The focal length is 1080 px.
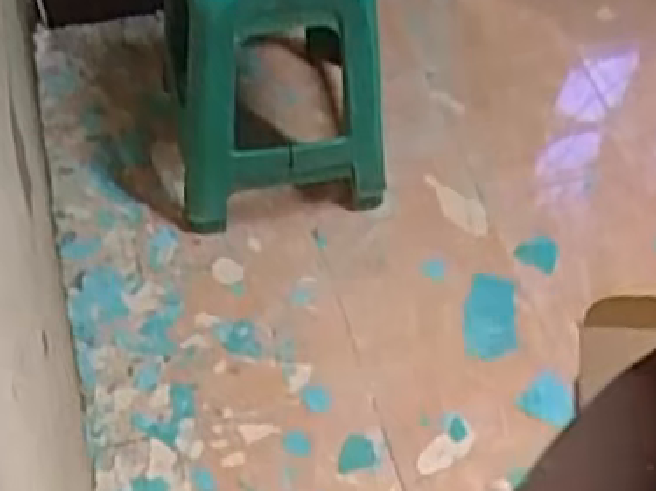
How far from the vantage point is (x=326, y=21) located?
58.51 inches

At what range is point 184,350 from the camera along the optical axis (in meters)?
1.599

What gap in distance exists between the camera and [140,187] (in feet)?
5.665

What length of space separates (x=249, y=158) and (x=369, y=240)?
0.801 ft

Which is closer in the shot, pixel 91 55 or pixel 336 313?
pixel 336 313

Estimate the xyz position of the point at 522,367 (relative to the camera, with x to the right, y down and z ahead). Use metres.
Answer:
(0.291, 0.183, 1.631)

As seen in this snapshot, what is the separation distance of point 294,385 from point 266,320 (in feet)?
0.367

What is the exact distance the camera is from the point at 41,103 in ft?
5.691

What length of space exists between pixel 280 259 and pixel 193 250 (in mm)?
137

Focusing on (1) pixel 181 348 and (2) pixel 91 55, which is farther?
(2) pixel 91 55

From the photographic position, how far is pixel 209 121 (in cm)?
166.9

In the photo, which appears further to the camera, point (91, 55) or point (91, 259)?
point (91, 55)

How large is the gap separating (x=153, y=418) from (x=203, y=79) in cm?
50.3

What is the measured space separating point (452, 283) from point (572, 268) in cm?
19.0

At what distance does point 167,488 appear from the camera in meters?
1.486

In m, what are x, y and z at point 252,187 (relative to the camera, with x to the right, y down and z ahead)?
(-0.117, -0.090, 1.677)

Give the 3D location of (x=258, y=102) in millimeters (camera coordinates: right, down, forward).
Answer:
(-121, -249, 1857)

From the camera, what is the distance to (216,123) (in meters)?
1.668

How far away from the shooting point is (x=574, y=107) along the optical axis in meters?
2.685

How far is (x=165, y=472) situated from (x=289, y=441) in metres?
0.178

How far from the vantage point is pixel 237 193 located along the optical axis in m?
1.675
